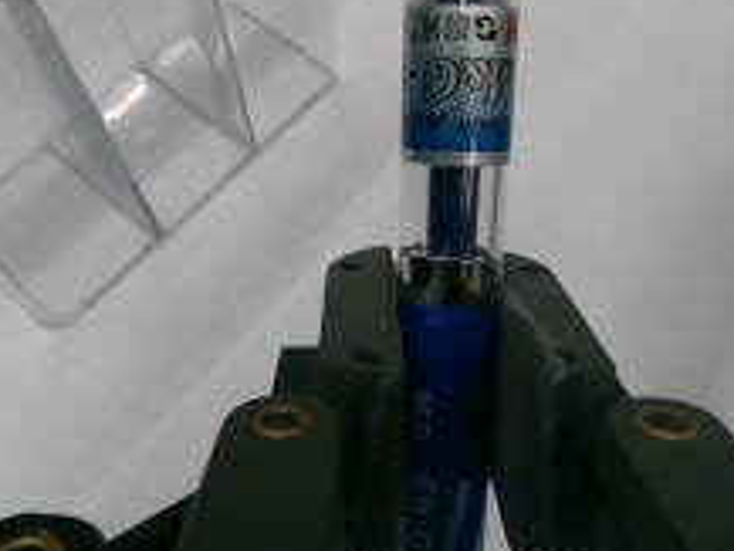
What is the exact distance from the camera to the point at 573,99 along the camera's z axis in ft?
0.826

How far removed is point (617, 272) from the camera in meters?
0.222

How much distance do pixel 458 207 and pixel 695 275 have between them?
15.5 centimetres

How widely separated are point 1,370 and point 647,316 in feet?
0.623

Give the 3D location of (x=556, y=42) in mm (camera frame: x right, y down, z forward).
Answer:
(68, -83, 264)

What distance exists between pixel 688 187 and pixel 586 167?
0.108 ft

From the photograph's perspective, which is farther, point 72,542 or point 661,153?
point 661,153

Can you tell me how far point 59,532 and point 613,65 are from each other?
0.246 m

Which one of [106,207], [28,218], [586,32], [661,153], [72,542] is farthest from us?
[586,32]

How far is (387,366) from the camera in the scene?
8.2 cm

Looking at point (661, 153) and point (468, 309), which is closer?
point (468, 309)

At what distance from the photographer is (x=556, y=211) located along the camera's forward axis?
0.763 feet

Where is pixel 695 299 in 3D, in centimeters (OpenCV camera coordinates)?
(9.9, 0.7, 21.8)

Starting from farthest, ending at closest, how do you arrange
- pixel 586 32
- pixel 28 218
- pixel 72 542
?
1. pixel 586 32
2. pixel 28 218
3. pixel 72 542

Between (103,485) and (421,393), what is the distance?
0.448 ft

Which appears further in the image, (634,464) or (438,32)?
(438,32)

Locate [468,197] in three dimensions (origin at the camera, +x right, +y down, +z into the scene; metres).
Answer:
(0.013, -0.010, 0.093)

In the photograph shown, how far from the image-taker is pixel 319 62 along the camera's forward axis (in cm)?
24.2

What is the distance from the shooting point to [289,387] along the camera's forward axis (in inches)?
3.48

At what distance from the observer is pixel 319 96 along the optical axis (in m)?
0.255

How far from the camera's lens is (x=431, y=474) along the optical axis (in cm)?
9.5

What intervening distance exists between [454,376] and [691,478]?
0.115 feet

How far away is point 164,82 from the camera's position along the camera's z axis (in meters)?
0.189
